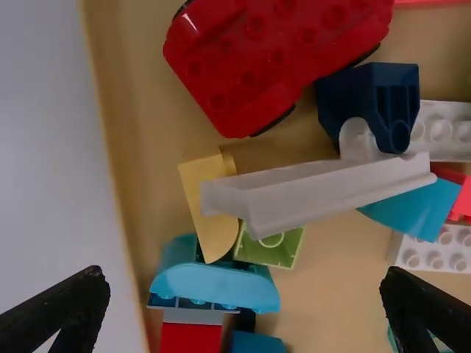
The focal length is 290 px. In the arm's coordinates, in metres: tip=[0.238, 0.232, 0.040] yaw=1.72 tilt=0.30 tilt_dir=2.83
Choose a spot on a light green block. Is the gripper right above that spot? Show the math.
Light green block: at (277, 251)
Spot straight below the gripper: (231, 239)
Gap right in the image ≈ 0.024 m
Gap up in the image ≈ -0.013 m
Image right, in the arm's axes = (cos(yaw), sin(yaw)) = (cos(1.72), sin(1.72)) = (-0.149, 0.989)
Image up, in the arm's axes = (-sin(yaw), cos(yaw)) = (-0.989, -0.149)
Move = gap right * image right + gap up * image up = 0.024 * (-0.149, 0.989) + (-0.013) * (-0.989, -0.149) = (0.009, 0.026) m
New position = tip + move = (0.238, 0.232) + (0.009, 0.026) = (0.247, 0.258) m
Length of the move = sqrt(0.009^2 + 0.026^2) = 0.028 m
Lined up (within 0.02 m)? 0.028 >= 0.02, so no
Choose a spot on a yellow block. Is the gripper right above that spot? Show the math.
Yellow block: at (216, 231)
Spot straight below the gripper: (231, 239)
Gap right in the image ≈ -0.006 m
Gap up in the image ≈ 0.004 m
Image right, in the arm's axes = (cos(yaw), sin(yaw)) = (cos(1.72), sin(1.72)) = (-0.149, 0.989)
Image up, in the arm's axes = (-sin(yaw), cos(yaw)) = (-0.989, -0.149)
Move = gap right * image right + gap up * image up = -0.006 * (-0.149, 0.989) + 0.004 * (-0.989, -0.149) = (-0.003, -0.007) m
New position = tip + move = (0.238, 0.232) + (-0.003, -0.007) = (0.235, 0.225) m
Length of the move = sqrt((-0.003)^2 + (-0.007)^2) = 0.008 m
Lined up (within 0.02 m)? 0.008 < 0.02, so yes
